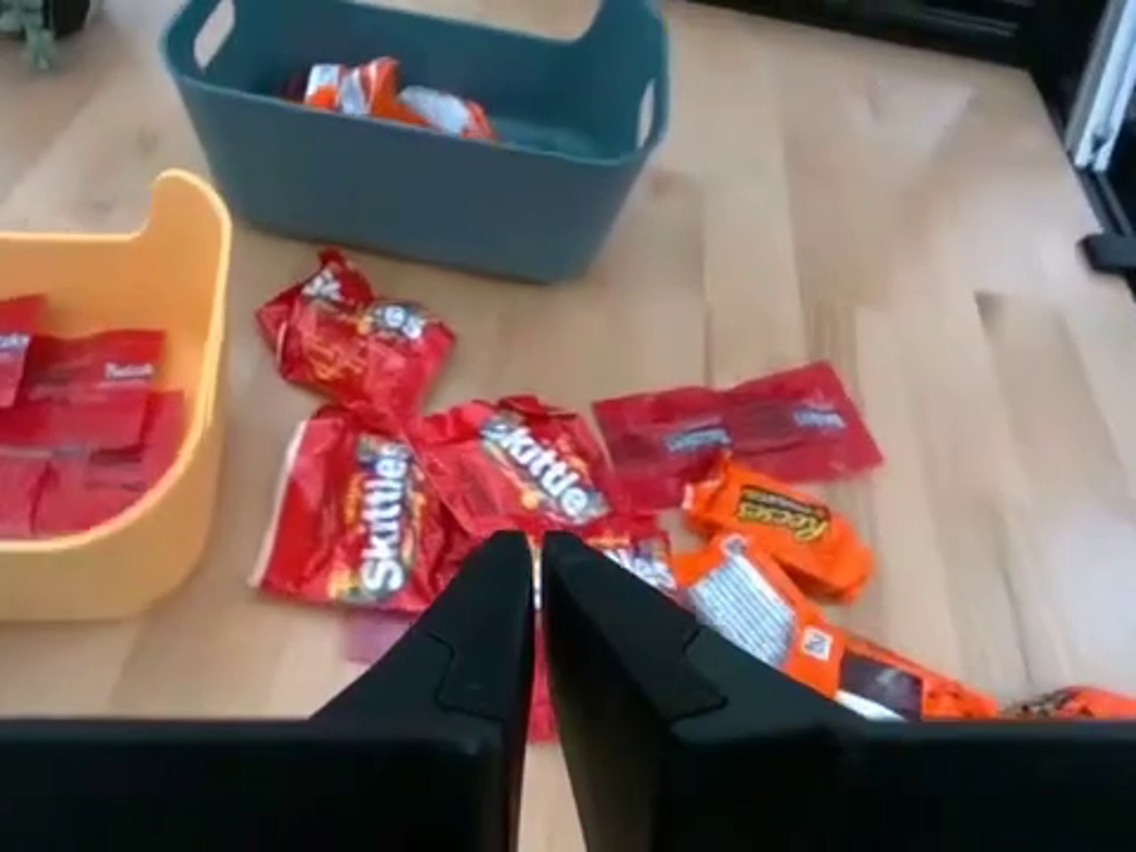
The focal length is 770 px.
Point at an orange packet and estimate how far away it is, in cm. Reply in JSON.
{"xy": [739, 500], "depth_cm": 28.3}
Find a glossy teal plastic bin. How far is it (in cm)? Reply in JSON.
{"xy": [498, 209], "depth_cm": 31.1}
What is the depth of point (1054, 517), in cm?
31.3
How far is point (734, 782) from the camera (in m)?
0.048
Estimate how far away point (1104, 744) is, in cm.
3.4
